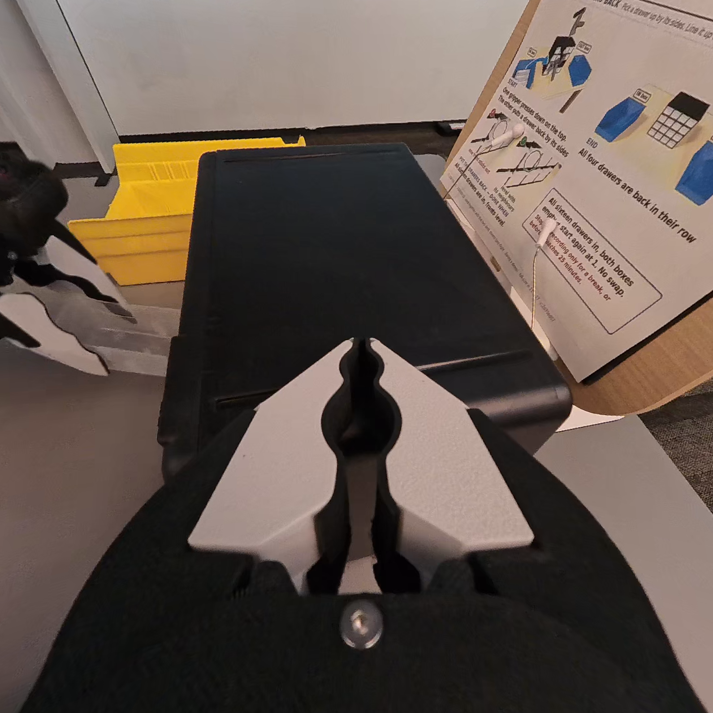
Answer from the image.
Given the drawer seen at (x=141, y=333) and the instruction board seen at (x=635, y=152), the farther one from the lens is the drawer.
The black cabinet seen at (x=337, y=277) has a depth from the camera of 18.7 cm.
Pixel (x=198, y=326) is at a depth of 16.5 cm.
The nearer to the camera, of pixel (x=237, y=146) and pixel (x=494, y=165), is pixel (x=494, y=165).
